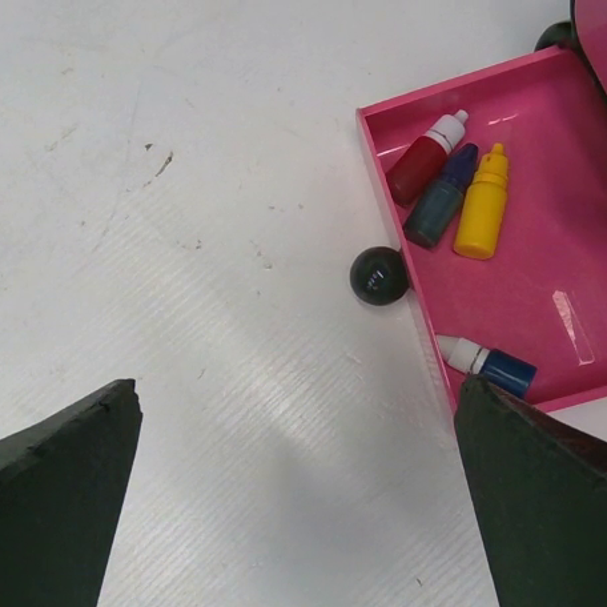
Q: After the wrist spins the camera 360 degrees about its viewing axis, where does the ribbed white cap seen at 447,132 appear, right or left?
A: right
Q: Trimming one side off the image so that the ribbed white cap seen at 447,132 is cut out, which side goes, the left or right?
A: right
